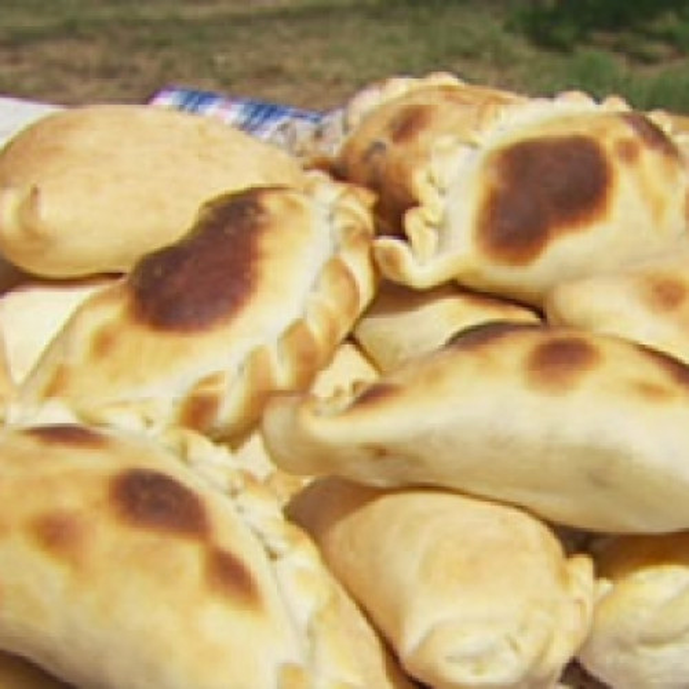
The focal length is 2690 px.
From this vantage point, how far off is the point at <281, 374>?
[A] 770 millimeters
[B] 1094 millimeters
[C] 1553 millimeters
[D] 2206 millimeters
A
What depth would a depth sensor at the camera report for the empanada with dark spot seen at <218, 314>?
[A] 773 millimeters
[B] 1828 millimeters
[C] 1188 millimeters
A
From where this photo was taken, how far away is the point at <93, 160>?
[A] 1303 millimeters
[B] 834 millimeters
B
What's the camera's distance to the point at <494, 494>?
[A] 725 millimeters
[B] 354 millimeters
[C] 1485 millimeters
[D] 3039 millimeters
A
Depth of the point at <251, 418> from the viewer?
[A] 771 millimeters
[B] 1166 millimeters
A
